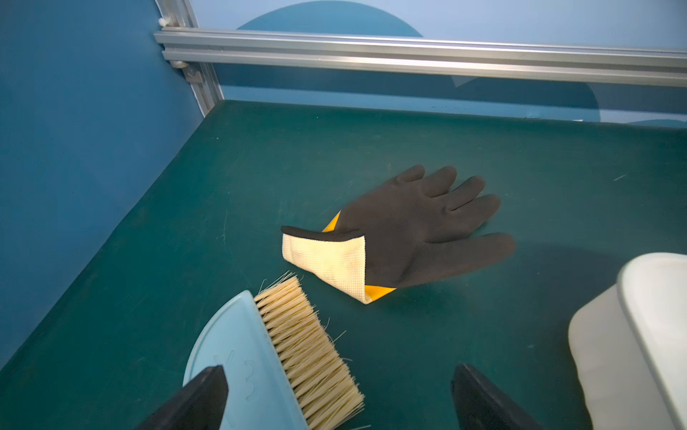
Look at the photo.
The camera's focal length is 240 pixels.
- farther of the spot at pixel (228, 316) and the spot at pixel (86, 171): the spot at pixel (86, 171)
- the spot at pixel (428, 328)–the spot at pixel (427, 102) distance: 13.0 in
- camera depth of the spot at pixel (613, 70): 11.6 in
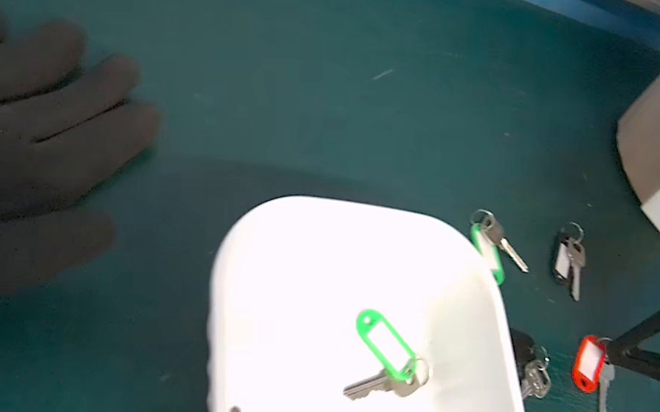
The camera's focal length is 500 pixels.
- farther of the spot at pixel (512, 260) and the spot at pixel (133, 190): the spot at pixel (512, 260)
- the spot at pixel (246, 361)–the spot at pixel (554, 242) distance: 10.7 in
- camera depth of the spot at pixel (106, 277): 9.8 in
